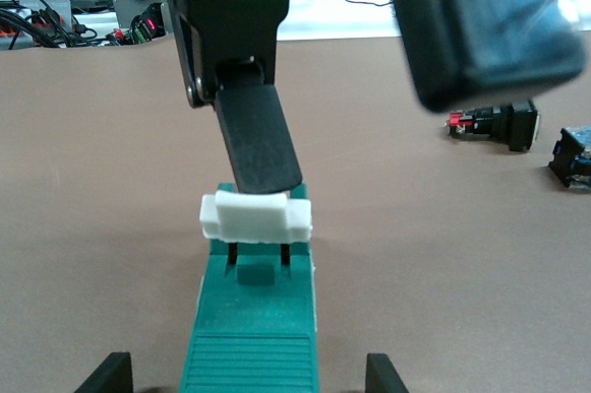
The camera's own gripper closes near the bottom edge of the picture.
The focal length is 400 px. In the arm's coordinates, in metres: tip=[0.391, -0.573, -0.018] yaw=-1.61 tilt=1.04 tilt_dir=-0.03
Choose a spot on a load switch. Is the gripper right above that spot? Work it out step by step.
Load switch: at (248, 376)
Spot straight below the gripper: (248, 376)
Gap right in the image ≈ 0.004 m
Gap up in the image ≈ -0.025 m
Image right, in the arm's axes = (cos(yaw), sin(yaw)) = (cos(-1.61), sin(-1.61)) = (-0.039, -0.999)
Image up, in the arm's axes = (-sin(yaw), cos(yaw)) = (0.999, -0.039)
Move = gap right × image right + gap up × image up = 0.004 × (-0.039, -0.999) + (-0.025) × (0.999, -0.039) = (-0.025, -0.003) m
Target = tip + move = (0.391, -0.573) + (-0.025, -0.003) = (0.366, -0.576) m
Distance to move = √((-0.025)² + (-0.003)²) = 0.025 m
Lined up (within 0.02 m)? 0.025 ≥ 0.02, so no
